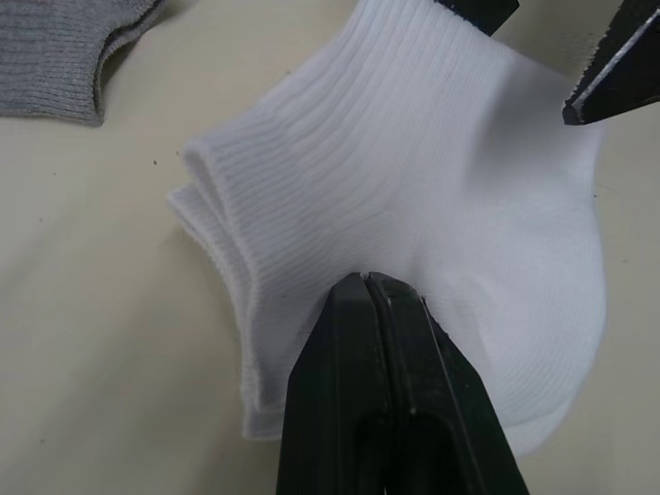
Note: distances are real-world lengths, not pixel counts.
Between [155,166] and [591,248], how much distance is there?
0.128m

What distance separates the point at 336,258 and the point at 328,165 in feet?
0.065

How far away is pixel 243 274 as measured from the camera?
78 mm

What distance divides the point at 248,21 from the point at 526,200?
11.7cm

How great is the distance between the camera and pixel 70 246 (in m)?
0.112

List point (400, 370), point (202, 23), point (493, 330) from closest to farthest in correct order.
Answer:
point (400, 370) → point (493, 330) → point (202, 23)

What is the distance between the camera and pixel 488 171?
0.111 m

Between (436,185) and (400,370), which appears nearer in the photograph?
(400,370)

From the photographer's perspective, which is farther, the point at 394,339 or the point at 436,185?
the point at 436,185

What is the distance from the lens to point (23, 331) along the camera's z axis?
0.105 meters

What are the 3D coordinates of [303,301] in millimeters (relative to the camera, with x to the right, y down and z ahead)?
(-5, 11, 82)

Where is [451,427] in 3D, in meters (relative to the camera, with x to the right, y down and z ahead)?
(0.017, 0.025, 0.055)

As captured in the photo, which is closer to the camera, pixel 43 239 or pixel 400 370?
pixel 400 370

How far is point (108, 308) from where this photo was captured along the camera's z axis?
10.8 cm

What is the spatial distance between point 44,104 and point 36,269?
0.164 ft

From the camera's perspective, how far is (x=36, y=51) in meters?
0.122

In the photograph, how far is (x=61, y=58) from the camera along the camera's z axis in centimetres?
12.0

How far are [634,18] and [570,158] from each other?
4.8 centimetres

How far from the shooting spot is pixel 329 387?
5.9cm

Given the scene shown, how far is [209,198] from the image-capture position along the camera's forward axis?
77 millimetres

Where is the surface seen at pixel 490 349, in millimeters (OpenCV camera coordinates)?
(38, 25, 97)

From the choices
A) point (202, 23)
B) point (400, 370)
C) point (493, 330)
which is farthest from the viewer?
point (202, 23)
